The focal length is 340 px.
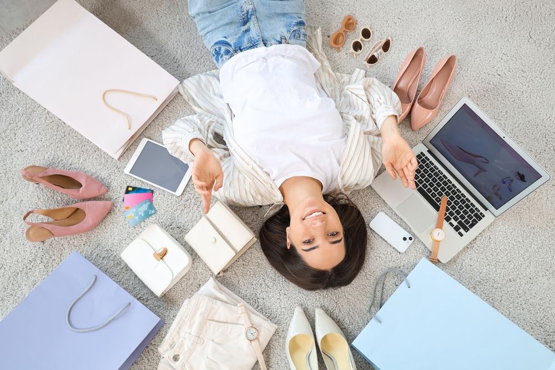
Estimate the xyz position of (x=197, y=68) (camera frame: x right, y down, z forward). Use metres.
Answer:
(-0.34, -0.50, 1.44)

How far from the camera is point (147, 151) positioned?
1.36 m

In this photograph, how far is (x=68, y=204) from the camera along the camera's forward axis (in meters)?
1.35

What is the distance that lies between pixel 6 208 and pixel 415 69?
174 centimetres

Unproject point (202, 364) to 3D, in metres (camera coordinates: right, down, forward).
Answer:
(-0.25, 0.61, 1.14)

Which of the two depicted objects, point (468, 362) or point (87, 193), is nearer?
point (468, 362)

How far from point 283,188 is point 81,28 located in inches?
41.5

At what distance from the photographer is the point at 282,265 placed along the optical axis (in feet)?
3.80

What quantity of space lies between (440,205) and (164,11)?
1.39 meters

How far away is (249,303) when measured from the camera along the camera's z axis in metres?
1.27

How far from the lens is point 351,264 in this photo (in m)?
1.13

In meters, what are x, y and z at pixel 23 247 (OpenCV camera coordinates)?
(-0.99, 0.24, 1.31)

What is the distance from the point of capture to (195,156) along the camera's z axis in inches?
42.8

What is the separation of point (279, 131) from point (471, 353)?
0.94 m

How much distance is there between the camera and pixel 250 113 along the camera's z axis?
1129mm

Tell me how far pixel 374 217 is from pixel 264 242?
45 centimetres

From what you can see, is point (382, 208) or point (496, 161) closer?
point (496, 161)

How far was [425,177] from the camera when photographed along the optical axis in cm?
127

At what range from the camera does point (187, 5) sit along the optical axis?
145 centimetres

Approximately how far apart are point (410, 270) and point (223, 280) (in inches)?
28.0
